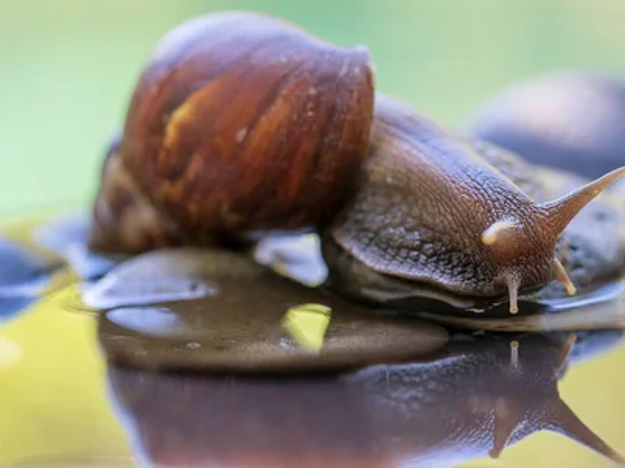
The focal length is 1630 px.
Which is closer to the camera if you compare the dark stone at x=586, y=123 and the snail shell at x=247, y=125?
snail shell

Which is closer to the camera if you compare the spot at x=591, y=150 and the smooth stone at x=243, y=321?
smooth stone at x=243, y=321

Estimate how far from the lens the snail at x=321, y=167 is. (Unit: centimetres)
27.6

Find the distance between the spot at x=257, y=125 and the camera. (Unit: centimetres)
27.4

